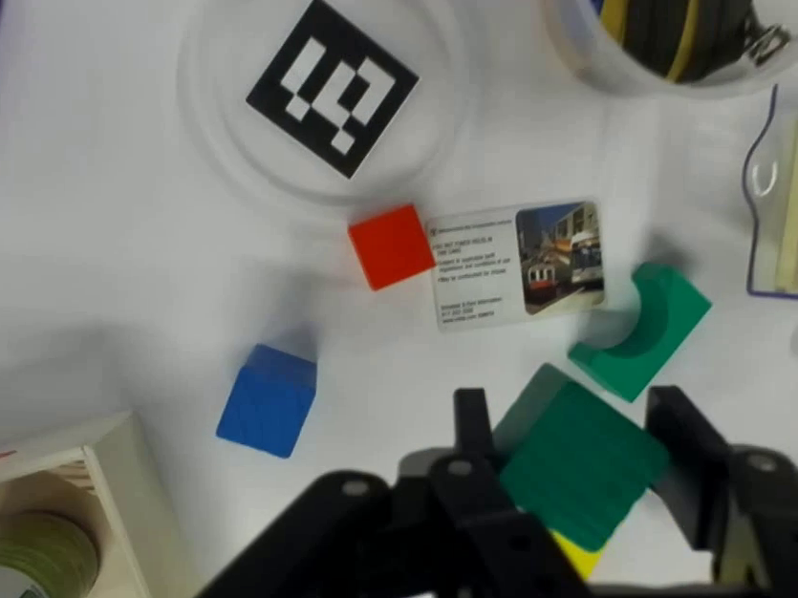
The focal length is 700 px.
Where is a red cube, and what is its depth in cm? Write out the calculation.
Pixel: (390, 246)
Opposite edges: (359, 260), (426, 232)
Size in the image = sqrt((426 - 359)**2 + (260 - 232)**2) = 73 px
True size ~ 3.1 cm
Distance = focal length * true size / size in the image = 700 * 3.1 / 73 = 29.7 cm
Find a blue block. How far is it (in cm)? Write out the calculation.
Pixel: (269, 401)
Opposite edges: (233, 386), (306, 415)
Size in the image = sqrt((306 - 233)**2 + (415 - 386)**2) = 79 px
True size ~ 2.9 cm
Distance = focal length * true size / size in the image = 700 * 2.9 / 79 = 25.7 cm
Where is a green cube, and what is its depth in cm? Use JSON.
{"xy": [582, 461], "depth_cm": 15.0}
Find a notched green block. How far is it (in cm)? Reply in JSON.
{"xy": [644, 331], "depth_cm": 34.4}
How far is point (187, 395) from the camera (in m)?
0.32
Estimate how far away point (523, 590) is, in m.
0.09
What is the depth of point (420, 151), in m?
0.32
